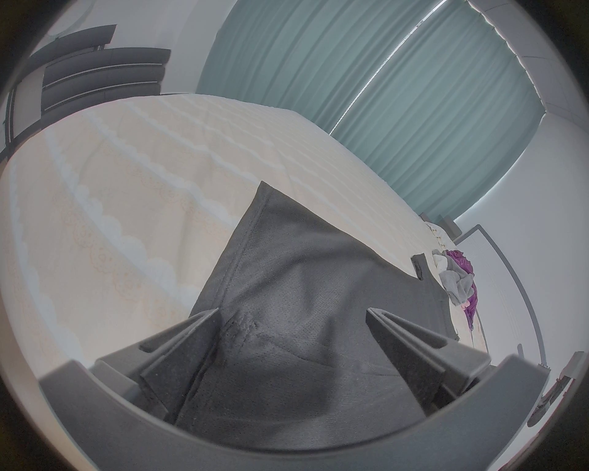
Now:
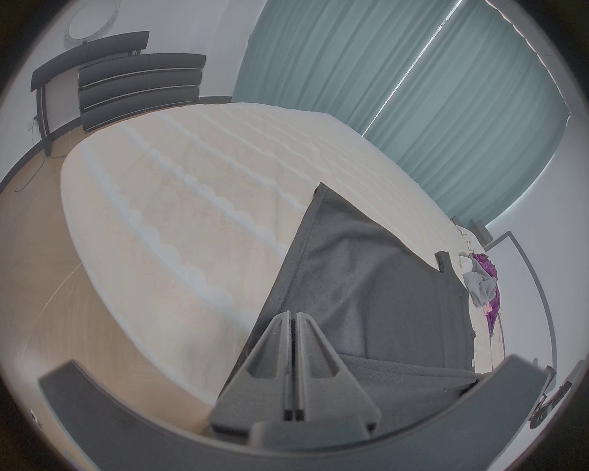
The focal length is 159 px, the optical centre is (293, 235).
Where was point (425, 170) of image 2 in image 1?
[394, 167]
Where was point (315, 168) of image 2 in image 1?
[264, 164]
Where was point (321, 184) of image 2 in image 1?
[262, 184]
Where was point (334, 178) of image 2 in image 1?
[289, 176]
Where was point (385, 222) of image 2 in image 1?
[355, 229]
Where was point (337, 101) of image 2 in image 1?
[305, 99]
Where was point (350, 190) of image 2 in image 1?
[309, 190]
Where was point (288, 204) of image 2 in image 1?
[209, 217]
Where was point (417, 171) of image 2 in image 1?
[386, 169]
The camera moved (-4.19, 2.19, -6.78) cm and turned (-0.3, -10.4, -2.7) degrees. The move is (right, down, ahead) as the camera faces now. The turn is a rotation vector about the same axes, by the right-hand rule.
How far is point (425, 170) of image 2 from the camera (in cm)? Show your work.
Match in image 1: (394, 167)
Lens distortion: too large to triangulate
Depth by eye ≈ 110.5 cm
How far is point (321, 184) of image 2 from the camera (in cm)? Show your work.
Match in image 1: (262, 184)
Lens distortion: small
With the camera's turn undone = (262, 184) rotated by (0.3, 10.4, 2.7) degrees = (294, 183)
Shift in x = 294 - 321 = -27 px
Pixels from centre = 294 - 293 = 1 px
Depth = (focal length × move right - pixels from centre × move ahead) / shift = (159 × (-4.19) - 1 × (-6.78)) / (-27) = (-666.21 - (-6.78)) / (-27) = -659.43 / (-27) = 24.4 cm
